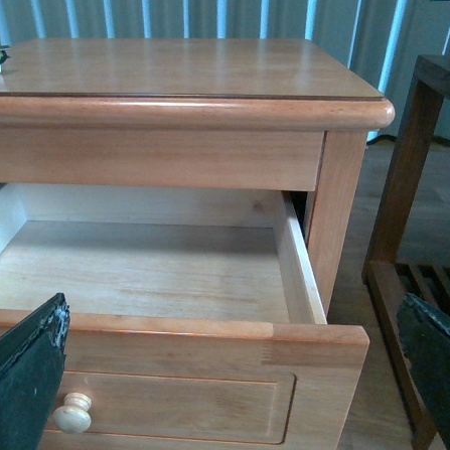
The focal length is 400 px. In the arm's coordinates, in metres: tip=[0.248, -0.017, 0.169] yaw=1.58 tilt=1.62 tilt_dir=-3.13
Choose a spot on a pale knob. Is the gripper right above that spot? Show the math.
Pale knob: pixel (73, 414)
Going straight down, the gripper lands: below the image
Offset right in the image ~ -0.091 m
Offset up in the image ~ 0.092 m
Image right, in the arm's axes = (cos(yaw), sin(yaw)) = (cos(1.58), sin(1.58)) = (-0.009, 1.000)
Image up, in the arm's axes = (-sin(yaw), cos(yaw)) = (-1.000, -0.009)
Move = offset right * image right + offset up * image up = -0.091 * (-0.009, 1.000) + 0.092 * (-1.000, -0.009) = (-0.091, -0.092) m
Goal = tip + move = (0.248, -0.017) + (-0.091, -0.092) = (0.157, -0.109) m
Distance to move = sqrt((-0.091)**2 + (-0.092)**2) = 0.129 m
Lined up (within 0.02 m)? 0.129 >= 0.02, so no
